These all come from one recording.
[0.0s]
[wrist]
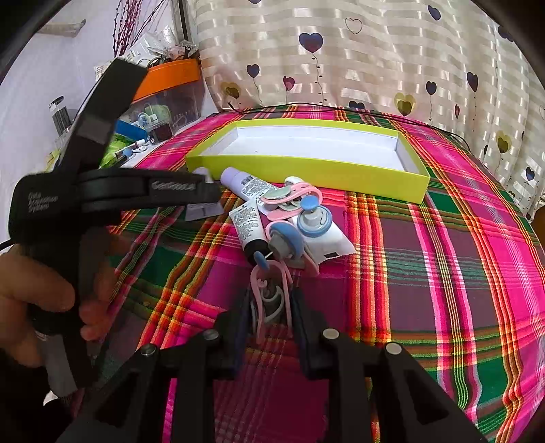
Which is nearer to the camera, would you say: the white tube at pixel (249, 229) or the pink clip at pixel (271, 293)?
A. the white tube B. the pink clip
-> B. the pink clip
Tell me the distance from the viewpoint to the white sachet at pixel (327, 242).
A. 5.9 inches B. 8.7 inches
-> A. 5.9 inches
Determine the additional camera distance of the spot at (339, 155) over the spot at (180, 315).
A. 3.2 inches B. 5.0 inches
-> B. 5.0 inches
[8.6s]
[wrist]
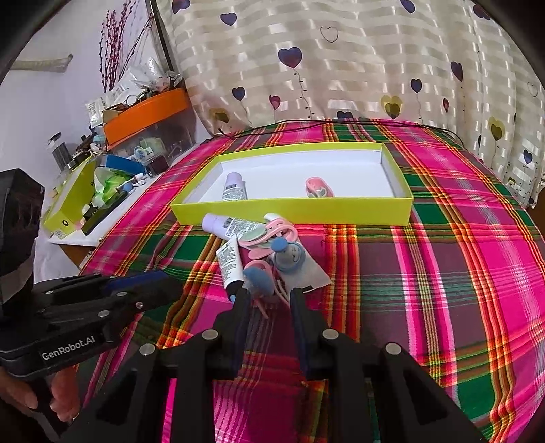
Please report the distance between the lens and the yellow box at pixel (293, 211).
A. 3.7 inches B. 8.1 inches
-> B. 8.1 inches
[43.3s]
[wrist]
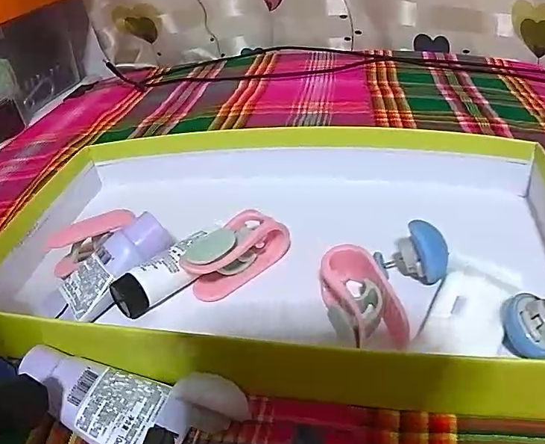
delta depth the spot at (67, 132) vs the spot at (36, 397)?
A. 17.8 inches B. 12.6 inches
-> B. 12.6 inches
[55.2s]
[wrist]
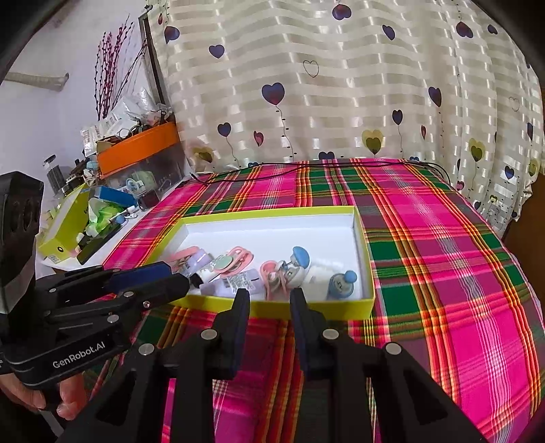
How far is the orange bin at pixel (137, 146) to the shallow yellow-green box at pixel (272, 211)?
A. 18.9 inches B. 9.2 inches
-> A. 18.9 inches
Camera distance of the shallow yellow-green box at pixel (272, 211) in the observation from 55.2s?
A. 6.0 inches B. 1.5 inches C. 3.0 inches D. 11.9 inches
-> D. 11.9 inches
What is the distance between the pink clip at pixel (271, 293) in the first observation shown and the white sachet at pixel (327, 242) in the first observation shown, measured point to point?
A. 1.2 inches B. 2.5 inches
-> B. 2.5 inches
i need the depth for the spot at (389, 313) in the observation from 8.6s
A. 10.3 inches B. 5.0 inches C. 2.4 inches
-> B. 5.0 inches
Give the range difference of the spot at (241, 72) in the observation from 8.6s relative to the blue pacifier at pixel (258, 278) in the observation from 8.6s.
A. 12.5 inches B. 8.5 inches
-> A. 12.5 inches
